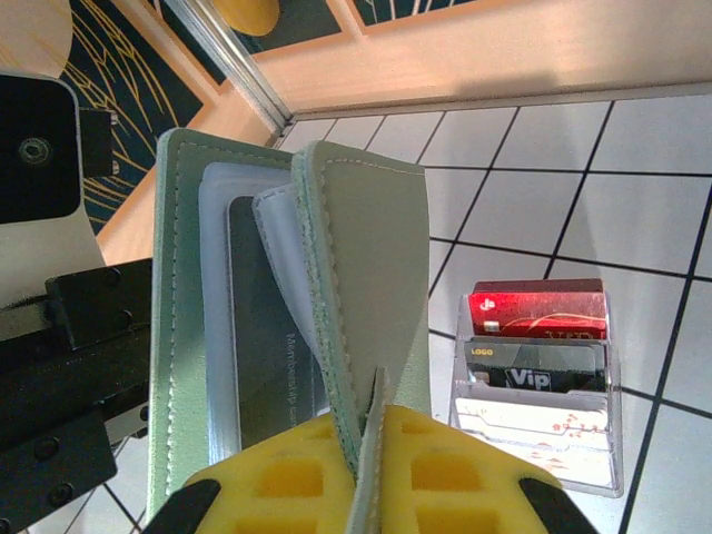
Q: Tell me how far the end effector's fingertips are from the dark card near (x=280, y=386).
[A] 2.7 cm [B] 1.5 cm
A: [A] 2.7 cm
